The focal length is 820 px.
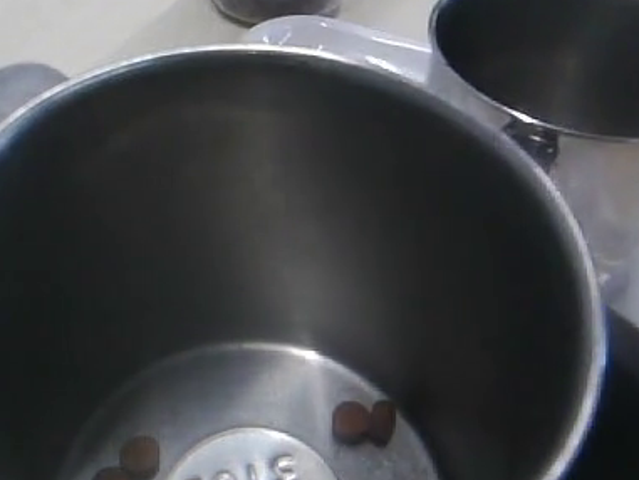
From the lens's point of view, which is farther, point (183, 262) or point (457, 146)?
point (183, 262)

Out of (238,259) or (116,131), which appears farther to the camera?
(238,259)

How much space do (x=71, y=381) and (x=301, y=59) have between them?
5.7 cm

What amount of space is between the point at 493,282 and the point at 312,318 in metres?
0.04

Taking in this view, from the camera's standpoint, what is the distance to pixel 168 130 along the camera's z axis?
112 millimetres

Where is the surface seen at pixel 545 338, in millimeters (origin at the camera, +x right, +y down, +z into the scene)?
(25, 11, 97)

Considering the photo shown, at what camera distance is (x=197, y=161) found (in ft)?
0.39

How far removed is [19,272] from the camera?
0.10 metres

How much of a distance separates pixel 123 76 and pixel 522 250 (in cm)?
5.4

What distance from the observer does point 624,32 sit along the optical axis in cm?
25.8

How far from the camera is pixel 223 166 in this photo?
0.12m

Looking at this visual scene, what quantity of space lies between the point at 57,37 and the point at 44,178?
0.25 m

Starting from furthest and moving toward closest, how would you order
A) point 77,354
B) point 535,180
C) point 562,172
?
point 562,172 → point 77,354 → point 535,180

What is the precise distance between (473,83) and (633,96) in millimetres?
48

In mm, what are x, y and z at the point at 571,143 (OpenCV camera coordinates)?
(62, -24, 207)

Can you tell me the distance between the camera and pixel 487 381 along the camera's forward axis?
11.0 cm

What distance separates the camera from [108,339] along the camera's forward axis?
125 mm

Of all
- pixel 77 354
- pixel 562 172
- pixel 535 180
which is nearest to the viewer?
pixel 535 180

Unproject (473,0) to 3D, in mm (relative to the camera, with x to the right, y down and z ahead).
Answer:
(48, -74, 252)

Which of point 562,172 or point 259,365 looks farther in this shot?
point 562,172

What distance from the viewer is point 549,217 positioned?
96mm

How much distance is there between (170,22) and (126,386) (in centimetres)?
24.7

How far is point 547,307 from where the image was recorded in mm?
97
